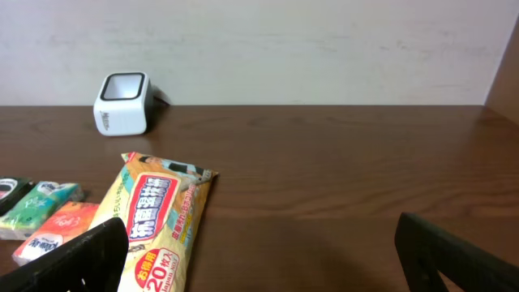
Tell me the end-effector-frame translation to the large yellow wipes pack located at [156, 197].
left: 106 millimetres; down: 92 millimetres; forward: 154 millimetres
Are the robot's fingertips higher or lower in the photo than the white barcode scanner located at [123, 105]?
lower
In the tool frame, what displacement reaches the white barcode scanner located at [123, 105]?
left: 238 millimetres; down: 58 millimetres; forward: 376 millimetres
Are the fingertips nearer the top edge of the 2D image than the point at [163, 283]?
yes
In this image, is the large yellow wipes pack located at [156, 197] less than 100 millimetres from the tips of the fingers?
no
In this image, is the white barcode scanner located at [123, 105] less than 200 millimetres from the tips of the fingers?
no
